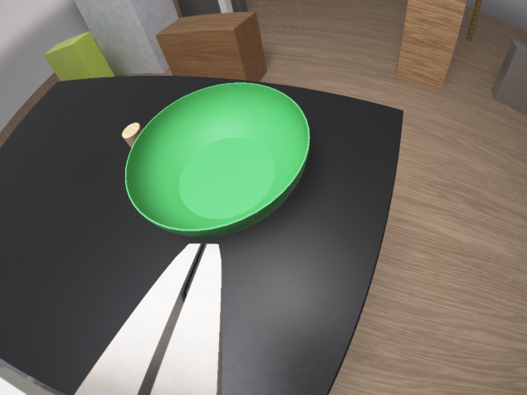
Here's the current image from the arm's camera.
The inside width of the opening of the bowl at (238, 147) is 177 millimetres.
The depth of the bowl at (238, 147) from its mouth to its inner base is 54 millimetres.
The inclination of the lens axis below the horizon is 58 degrees.
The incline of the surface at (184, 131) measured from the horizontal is 50 degrees.
